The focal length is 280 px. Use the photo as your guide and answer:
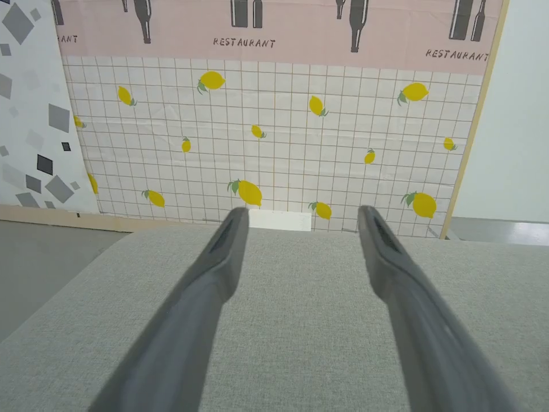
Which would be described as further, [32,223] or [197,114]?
[32,223]

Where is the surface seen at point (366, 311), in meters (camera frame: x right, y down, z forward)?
(0.096, 0.111, 0.295)

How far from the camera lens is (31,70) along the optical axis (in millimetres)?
861

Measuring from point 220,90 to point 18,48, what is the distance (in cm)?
62.8

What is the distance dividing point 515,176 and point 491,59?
0.515 meters

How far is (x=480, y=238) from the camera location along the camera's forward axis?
3.554 feet

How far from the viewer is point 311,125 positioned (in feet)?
2.777

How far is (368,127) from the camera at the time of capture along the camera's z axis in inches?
32.56

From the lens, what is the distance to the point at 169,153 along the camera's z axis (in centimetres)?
94.2

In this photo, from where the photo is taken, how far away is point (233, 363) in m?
0.247

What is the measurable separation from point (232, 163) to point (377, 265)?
866 mm

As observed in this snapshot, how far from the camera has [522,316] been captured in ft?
0.926

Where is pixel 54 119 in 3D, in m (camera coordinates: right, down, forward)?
(-0.724, -0.283, 0.929)

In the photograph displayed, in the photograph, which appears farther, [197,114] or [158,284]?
[197,114]

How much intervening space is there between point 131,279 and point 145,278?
0.058 ft

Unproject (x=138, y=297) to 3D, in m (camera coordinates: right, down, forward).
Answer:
(-0.154, 0.103, 0.326)

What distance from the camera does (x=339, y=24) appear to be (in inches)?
28.42

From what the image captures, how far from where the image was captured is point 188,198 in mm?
1013

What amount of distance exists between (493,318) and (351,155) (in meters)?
0.651

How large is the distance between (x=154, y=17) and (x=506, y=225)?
1.452 meters

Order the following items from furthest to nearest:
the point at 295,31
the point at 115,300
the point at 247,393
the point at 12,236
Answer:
the point at 12,236
the point at 295,31
the point at 115,300
the point at 247,393

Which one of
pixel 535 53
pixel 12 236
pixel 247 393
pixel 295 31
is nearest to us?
pixel 247 393
